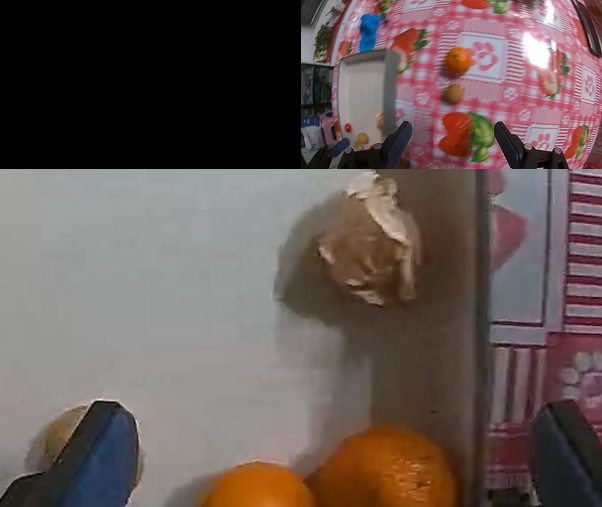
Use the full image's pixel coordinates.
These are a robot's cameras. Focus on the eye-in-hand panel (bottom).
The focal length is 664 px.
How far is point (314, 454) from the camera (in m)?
0.183
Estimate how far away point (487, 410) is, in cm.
15.7
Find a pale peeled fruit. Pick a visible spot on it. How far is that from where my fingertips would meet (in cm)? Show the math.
Where the fingertips would meet: pixel (331, 414), depth ≈ 13.1 cm
Pale peeled fruit: pixel (371, 254), depth ≈ 16.6 cm
Ahead = object depth - fingertip depth = 16.6 - 13.1 = 3.5 cm
Right of the fingertips ≈ 1.0 cm
Down from the fingertips ≈ -3.2 cm
Straight-line distance = √(ahead² + right² + down²) = √(3.5² + 1.0² + (-3.2)²) = 4.8 cm
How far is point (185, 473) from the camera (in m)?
0.179
